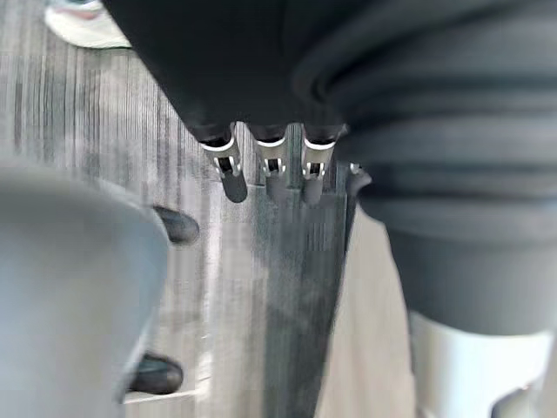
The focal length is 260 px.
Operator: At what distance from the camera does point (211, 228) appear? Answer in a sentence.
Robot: The camera is 54.0 cm from point (211, 228).
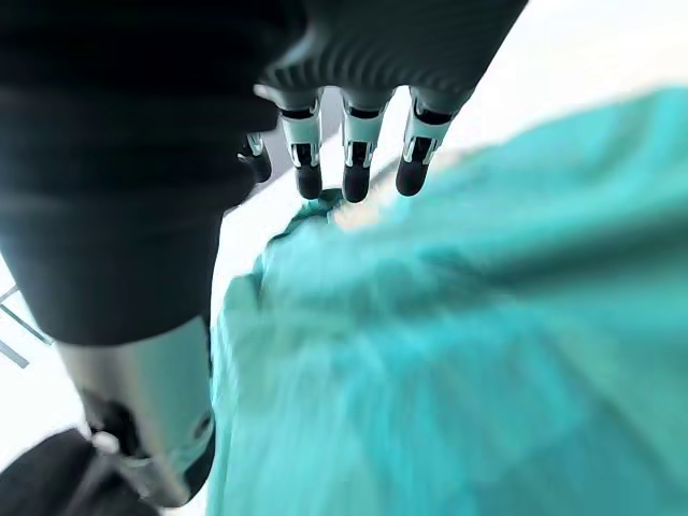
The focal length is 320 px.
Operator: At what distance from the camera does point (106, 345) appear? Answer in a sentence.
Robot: The camera is 6.4 cm from point (106, 345).
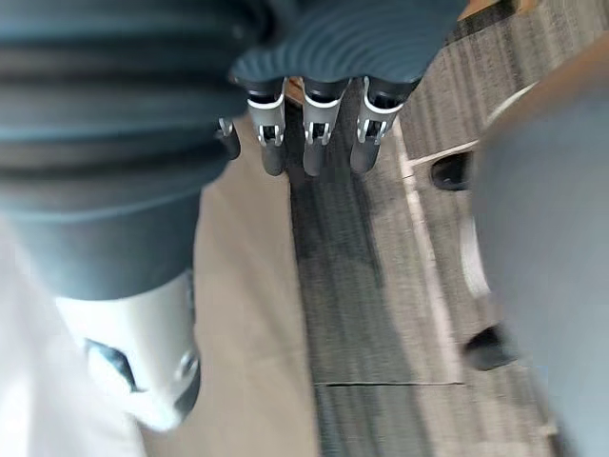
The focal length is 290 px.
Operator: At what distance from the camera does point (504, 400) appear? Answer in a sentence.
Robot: The camera is 53.6 cm from point (504, 400).
